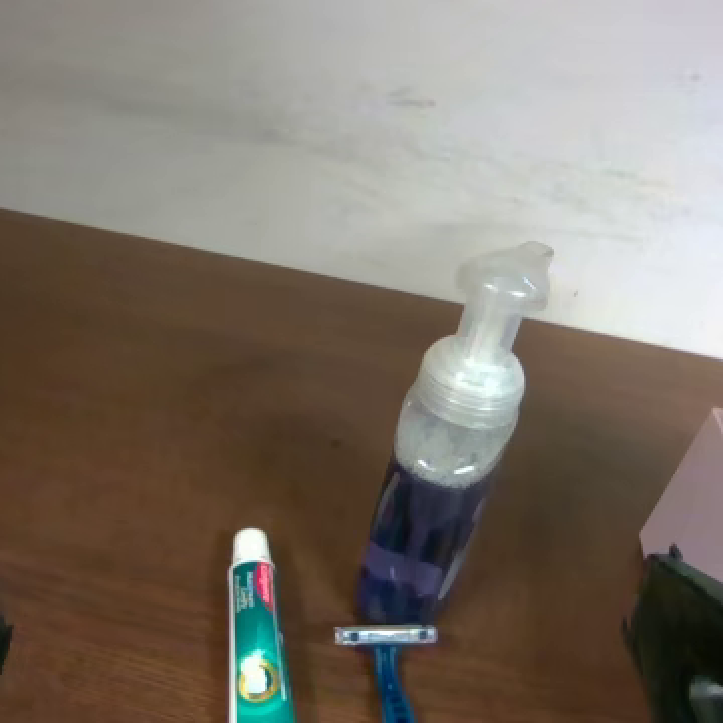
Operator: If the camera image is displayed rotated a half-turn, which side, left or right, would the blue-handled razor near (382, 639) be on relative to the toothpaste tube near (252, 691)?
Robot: left
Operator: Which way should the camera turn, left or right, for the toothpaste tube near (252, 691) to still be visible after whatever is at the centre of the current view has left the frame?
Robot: left
